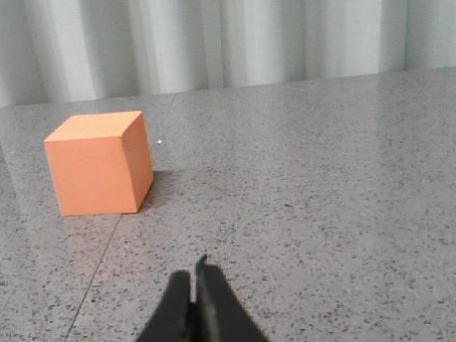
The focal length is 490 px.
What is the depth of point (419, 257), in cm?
28.3
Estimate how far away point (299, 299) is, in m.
0.260
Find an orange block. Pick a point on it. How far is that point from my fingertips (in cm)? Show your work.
Where the fingertips would meet: pixel (200, 305), depth ≈ 11.7 cm
Orange block: pixel (98, 162), depth ≈ 36.0 cm
Ahead = object depth − fingertip depth = 36.0 − 11.7 = 24.3 cm
Right of the fingertips ≈ -6.8 cm
Down from the fingertips ≈ -3.7 cm
Distance = √(ahead² + right² + down²) = √(24.3² + (-6.8)² + (-3.7)²) = 25.5 cm
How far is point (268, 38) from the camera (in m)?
0.667
